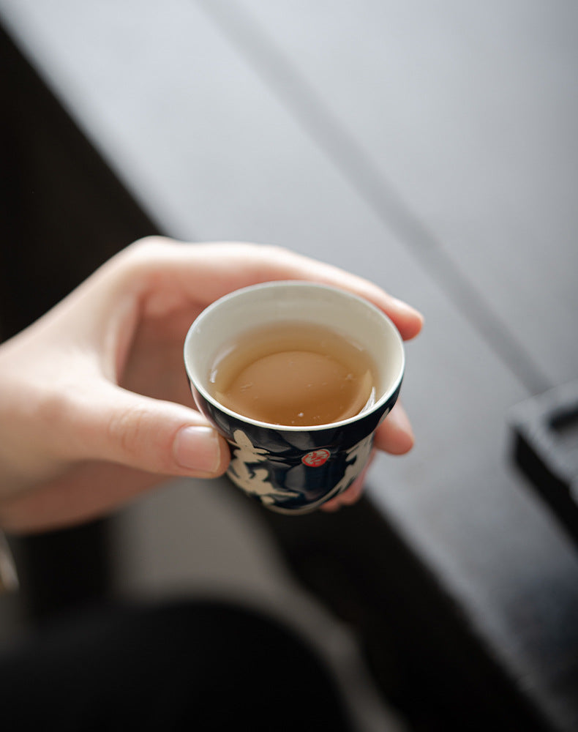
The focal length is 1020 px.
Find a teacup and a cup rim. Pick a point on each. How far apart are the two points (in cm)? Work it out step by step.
Teacup: at (287, 447), depth ~ 27.8 cm
Cup rim: at (290, 427), depth ~ 28.2 cm
Offset in the image plane ~ 0.5 cm
Depth offset = 28.2 - 27.8 = 0.4 cm
Distance = sqrt(offset in the image plane**2 + depth offset**2) = sqrt(0.5**2 + 0.4**2) = 0.6 cm
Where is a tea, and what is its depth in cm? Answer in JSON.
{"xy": [294, 375], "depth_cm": 31.9}
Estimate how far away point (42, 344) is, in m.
0.361
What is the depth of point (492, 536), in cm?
33.1
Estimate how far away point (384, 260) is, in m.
0.410
